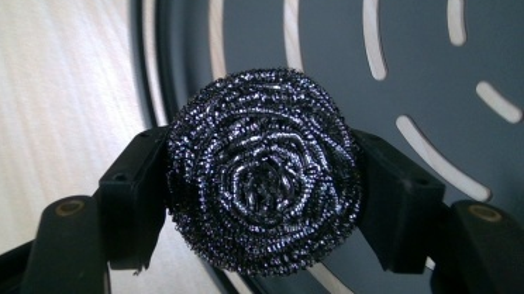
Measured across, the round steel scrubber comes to 4.4 cm.
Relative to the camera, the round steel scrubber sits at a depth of 6.5 cm.
